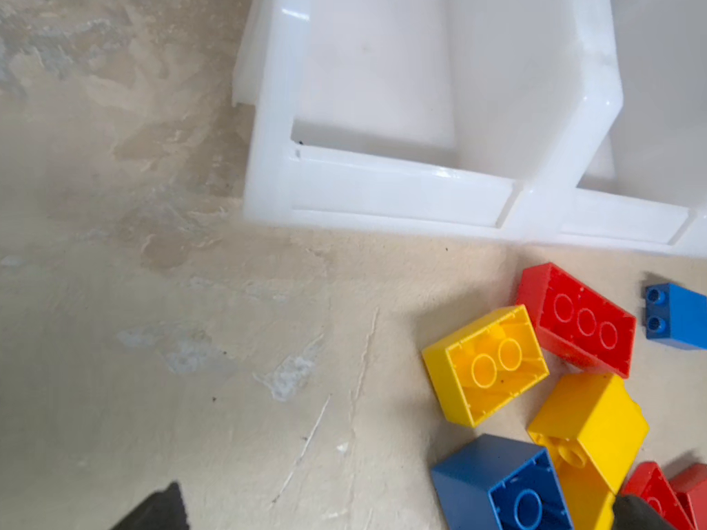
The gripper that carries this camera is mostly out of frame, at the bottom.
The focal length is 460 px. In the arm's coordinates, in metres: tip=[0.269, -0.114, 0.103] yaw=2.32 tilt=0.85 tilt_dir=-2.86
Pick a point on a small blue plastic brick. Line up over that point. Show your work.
Small blue plastic brick: at (497, 482)
Where the gripper would land: (282, 467)
Gap right in the image ~ 0.067 m
Gap up in the image ~ -0.005 m
Image right, in the arm's axes = (cos(yaw), sin(yaw)) = (cos(2.32), sin(2.32)) = (-0.681, 0.732)
Image up, in the arm's axes = (-sin(yaw), cos(yaw)) = (-0.732, -0.681)
Move = gap right * image right + gap up * image up = 0.067 * (-0.681, 0.732) + (-0.005) * (-0.732, -0.681) = (-0.042, 0.052) m
Goal = tip + move = (0.269, -0.114) + (-0.042, 0.052) = (0.227, -0.062) m
Distance to move = sqrt((-0.042)**2 + 0.052**2) = 0.067 m
Lined up before the move (within 0.02 m)? 0.067 >= 0.02, so no
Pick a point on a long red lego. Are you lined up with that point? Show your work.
Long red lego: at (583, 327)
Where the gripper would land: (282, 467)
Gap right in the image ~ 0.143 m
Gap up in the image ~ 0.054 m
Image right, in the arm's axes = (cos(yaw), sin(yaw)) = (cos(2.32), sin(2.32)) = (-0.681, 0.732)
Image up, in the arm's axes = (-sin(yaw), cos(yaw)) = (-0.732, -0.681)
Move = gap right * image right + gap up * image up = 0.143 * (-0.681, 0.732) + 0.054 * (-0.732, -0.681) = (-0.137, 0.068) m
Goal = tip + move = (0.269, -0.114) + (-0.137, 0.068) = (0.132, -0.046) m
Distance to move = sqrt((-0.137)**2 + 0.068**2) = 0.153 m
Lined up (within 0.02 m)? 0.153 >= 0.02, so no
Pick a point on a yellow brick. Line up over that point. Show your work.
Yellow brick: at (487, 361)
Where the gripper would land: (282, 467)
Gap right in the image ~ 0.081 m
Gap up in the image ~ 0.037 m
Image right, in the arm's axes = (cos(yaw), sin(yaw)) = (cos(2.32), sin(2.32)) = (-0.681, 0.732)
Image up, in the arm's axes = (-sin(yaw), cos(yaw)) = (-0.732, -0.681)
Move = gap right * image right + gap up * image up = 0.081 * (-0.681, 0.732) + 0.037 * (-0.732, -0.681) = (-0.082, 0.034) m
Goal = tip + move = (0.269, -0.114) + (-0.082, 0.034) = (0.187, -0.080) m
Distance to move = sqrt((-0.082)**2 + 0.034**2) = 0.089 m
Lined up before the move (within 0.02 m)? 0.089 >= 0.02, so no
